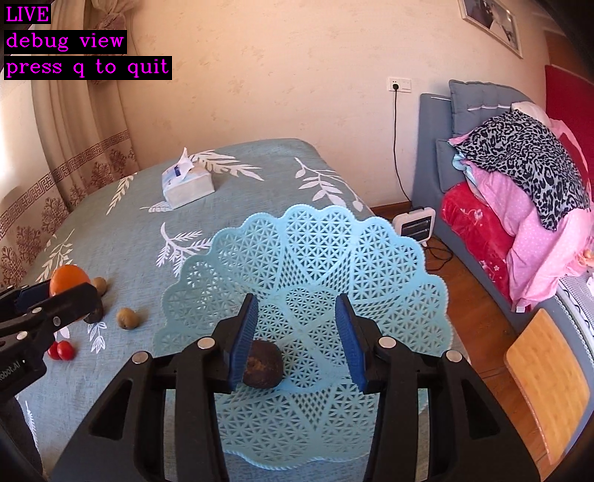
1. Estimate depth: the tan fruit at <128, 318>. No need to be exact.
0.19 metres.
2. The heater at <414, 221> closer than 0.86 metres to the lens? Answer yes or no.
No
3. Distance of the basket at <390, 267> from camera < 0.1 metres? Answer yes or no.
No
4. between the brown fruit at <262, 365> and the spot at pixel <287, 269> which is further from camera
The spot at pixel <287, 269>.
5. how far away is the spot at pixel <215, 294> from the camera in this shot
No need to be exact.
I'd estimate 0.20 metres.
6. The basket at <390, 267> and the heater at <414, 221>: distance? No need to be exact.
About 1.15 metres apart.
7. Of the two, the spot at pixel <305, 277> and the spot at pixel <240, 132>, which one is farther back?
That would be the spot at pixel <240, 132>.
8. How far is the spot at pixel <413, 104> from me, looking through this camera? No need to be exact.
The spot at pixel <413, 104> sits about 1.08 metres away.
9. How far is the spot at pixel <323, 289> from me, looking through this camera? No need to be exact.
0.21 metres or so.
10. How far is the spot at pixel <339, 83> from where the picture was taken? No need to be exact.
The spot at pixel <339, 83> sits about 0.97 metres away.
